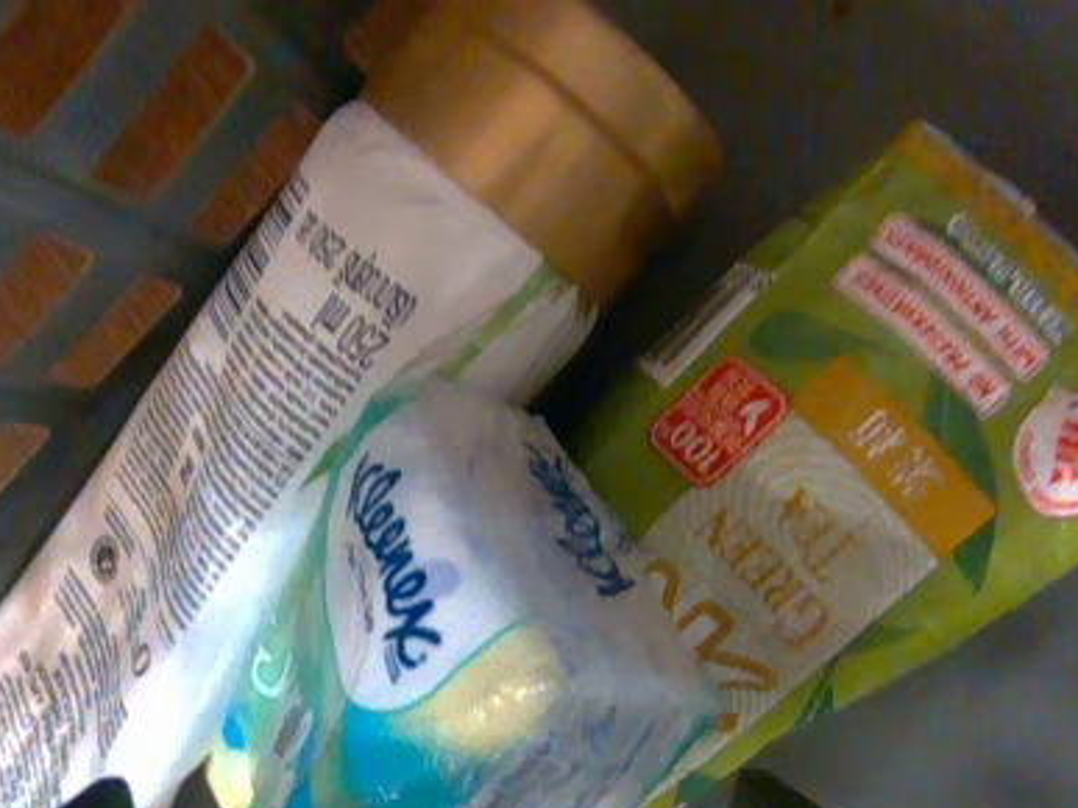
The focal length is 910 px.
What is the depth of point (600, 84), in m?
0.111
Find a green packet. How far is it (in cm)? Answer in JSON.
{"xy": [917, 419], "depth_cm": 10.0}
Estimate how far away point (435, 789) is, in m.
0.084
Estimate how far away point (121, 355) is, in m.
0.154
